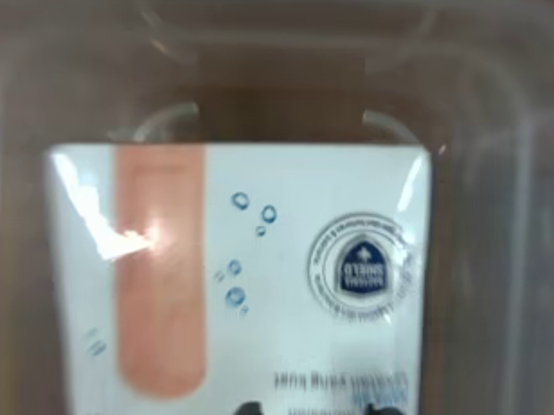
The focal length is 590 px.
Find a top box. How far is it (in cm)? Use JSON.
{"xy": [247, 257], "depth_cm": 11.9}
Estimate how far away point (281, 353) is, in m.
0.121
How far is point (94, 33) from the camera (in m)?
0.193
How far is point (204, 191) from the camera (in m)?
0.119
